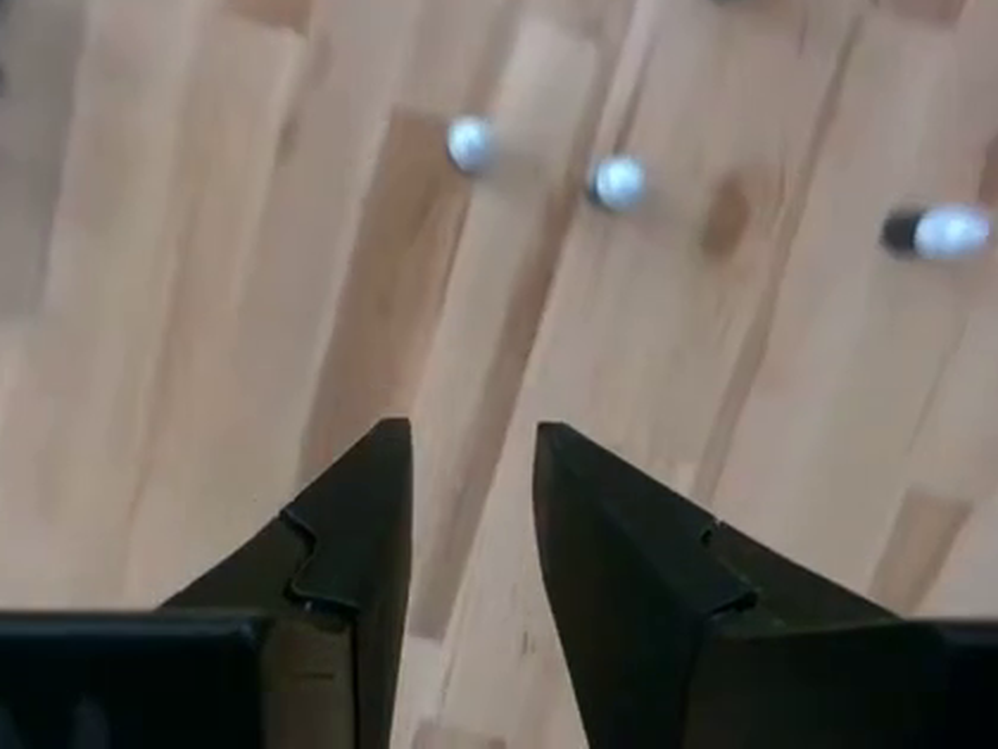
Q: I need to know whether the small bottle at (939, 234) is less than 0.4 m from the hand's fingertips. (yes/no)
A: Yes
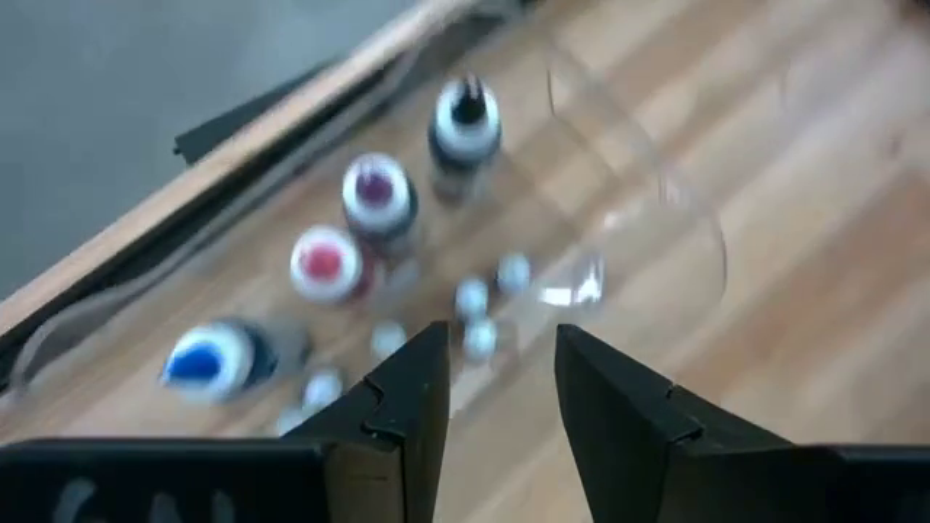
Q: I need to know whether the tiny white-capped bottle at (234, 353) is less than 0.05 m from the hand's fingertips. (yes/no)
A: No
